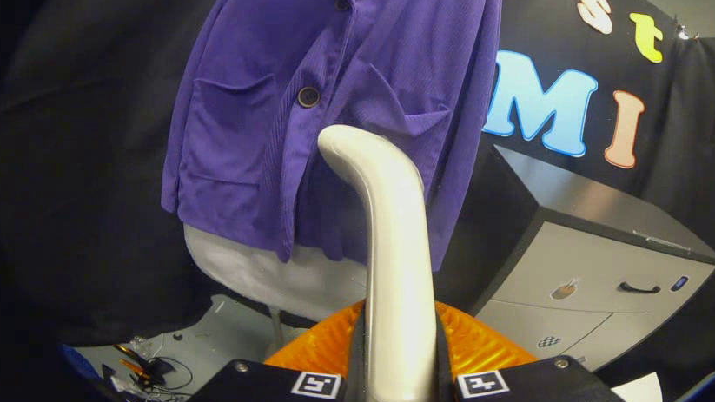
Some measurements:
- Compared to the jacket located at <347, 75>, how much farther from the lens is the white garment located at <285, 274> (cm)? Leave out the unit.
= 12.4
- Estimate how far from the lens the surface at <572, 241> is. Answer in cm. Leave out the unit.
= 25.4
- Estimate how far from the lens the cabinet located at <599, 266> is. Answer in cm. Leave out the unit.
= 25.7
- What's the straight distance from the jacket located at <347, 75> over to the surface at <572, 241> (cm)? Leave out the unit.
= 32.1
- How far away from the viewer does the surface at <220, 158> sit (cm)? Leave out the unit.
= 32.4
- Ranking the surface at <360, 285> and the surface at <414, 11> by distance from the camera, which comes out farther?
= surface at <360, 285>
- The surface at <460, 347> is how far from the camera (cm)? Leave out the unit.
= 8.9
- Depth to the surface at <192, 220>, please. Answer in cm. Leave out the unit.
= 37.3
